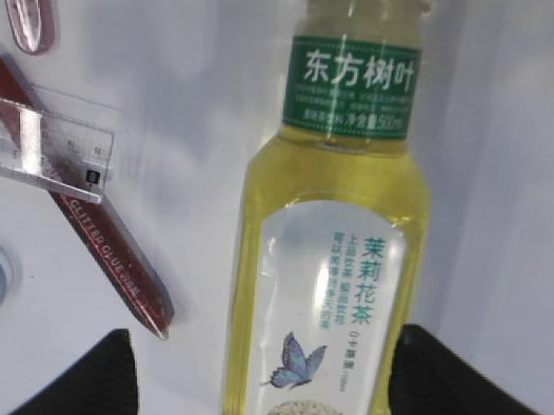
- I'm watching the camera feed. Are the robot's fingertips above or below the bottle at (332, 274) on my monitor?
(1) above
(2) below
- 2
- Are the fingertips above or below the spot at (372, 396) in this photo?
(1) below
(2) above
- 2
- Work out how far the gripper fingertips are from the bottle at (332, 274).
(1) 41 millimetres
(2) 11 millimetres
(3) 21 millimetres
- 1
